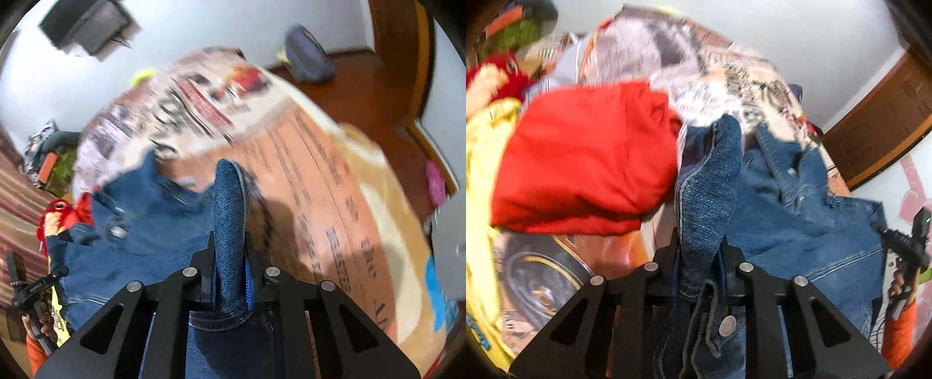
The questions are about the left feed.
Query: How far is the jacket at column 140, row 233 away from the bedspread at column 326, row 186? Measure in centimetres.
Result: 26 cm
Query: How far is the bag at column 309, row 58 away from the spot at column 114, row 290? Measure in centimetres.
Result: 146 cm
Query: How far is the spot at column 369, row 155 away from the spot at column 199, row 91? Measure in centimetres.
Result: 42 cm
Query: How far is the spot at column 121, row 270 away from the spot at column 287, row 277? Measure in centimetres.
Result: 26 cm
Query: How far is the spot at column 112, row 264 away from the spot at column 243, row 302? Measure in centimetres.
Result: 26 cm
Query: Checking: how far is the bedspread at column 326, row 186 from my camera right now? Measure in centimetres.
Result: 18 cm
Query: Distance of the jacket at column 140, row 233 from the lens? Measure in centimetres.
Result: 25 cm
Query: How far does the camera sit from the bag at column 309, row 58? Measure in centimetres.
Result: 88 cm
